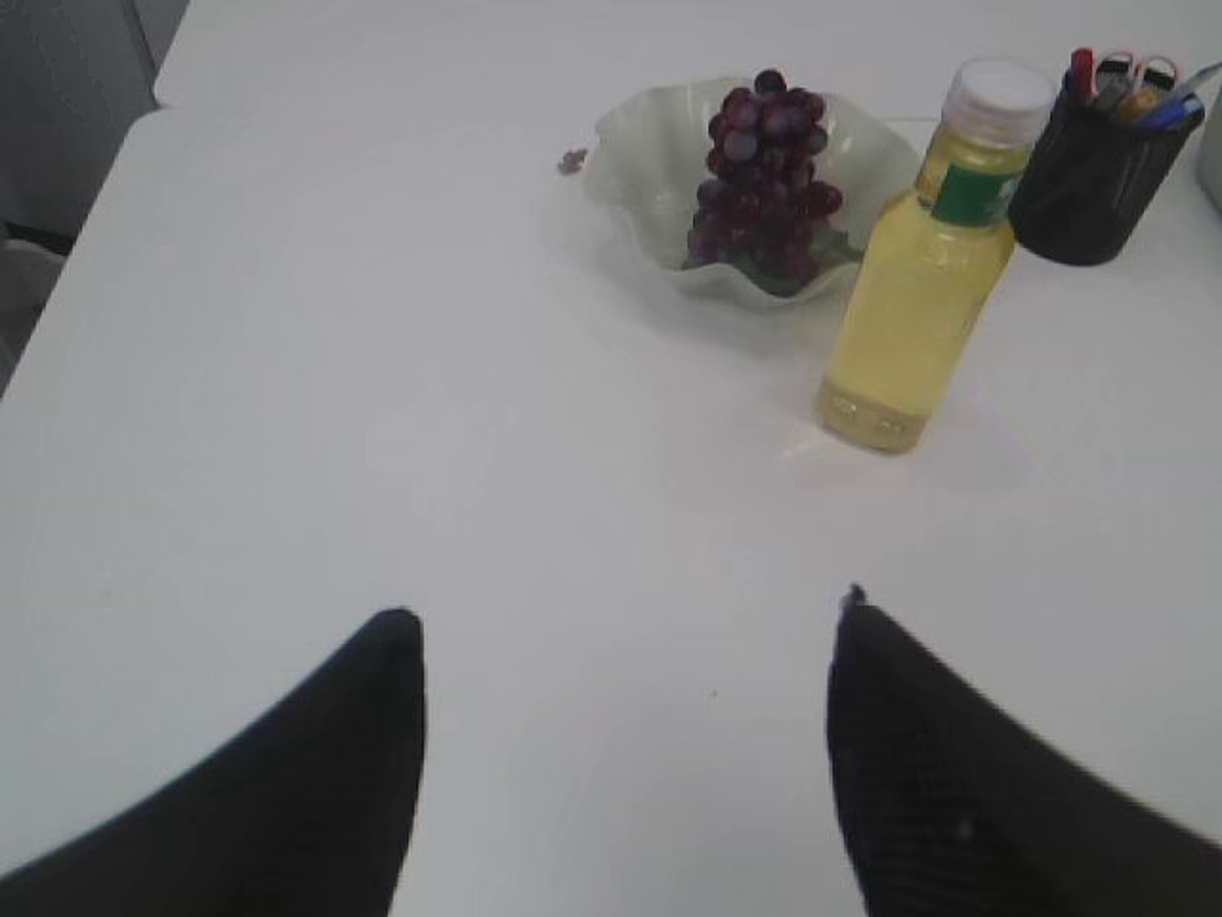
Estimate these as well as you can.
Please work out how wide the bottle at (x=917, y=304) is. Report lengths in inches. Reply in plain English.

The estimated width of the bottle at (x=917, y=304) is 2.3 inches.

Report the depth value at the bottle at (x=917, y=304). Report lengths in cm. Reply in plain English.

From where the picture was taken, the bottle at (x=917, y=304) is about 43.3 centimetres away.

